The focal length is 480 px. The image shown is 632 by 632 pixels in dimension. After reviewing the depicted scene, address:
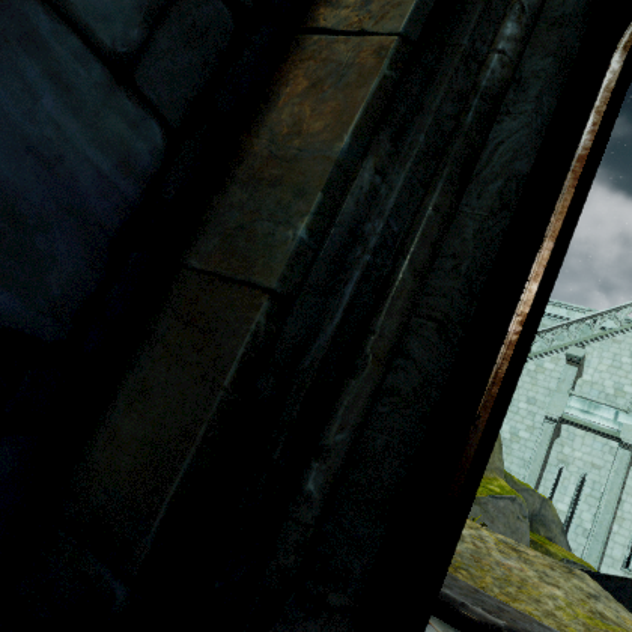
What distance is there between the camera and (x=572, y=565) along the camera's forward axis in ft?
33.5

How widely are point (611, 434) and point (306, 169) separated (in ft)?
74.6

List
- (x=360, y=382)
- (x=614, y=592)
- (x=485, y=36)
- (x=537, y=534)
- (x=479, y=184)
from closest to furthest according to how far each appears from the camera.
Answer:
(x=360, y=382)
(x=479, y=184)
(x=485, y=36)
(x=614, y=592)
(x=537, y=534)

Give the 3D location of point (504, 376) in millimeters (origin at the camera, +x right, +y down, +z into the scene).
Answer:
(464, 152, 1125)

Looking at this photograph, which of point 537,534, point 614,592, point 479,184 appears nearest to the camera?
point 479,184

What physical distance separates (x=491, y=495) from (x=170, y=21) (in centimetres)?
1009

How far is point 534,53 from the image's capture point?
125 cm

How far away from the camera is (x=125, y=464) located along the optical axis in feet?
3.46

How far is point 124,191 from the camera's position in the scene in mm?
1151

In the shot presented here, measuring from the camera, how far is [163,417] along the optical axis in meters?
1.06

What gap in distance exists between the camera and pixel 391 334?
104cm

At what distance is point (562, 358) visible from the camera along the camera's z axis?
22.4 metres

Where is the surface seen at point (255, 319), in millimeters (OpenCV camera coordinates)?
(-125, 13, 1059)

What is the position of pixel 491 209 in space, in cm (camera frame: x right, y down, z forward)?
(42, -25, 113)

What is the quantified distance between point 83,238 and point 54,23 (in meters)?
0.39

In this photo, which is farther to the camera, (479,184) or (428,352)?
(479,184)

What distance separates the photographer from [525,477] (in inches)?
776

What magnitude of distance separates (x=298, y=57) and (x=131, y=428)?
1.03 meters

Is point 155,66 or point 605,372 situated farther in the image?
point 605,372

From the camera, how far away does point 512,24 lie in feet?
3.94

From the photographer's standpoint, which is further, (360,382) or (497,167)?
(497,167)

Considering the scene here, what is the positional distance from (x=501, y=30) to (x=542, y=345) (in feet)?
89.4

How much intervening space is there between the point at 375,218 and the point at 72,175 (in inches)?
24.9
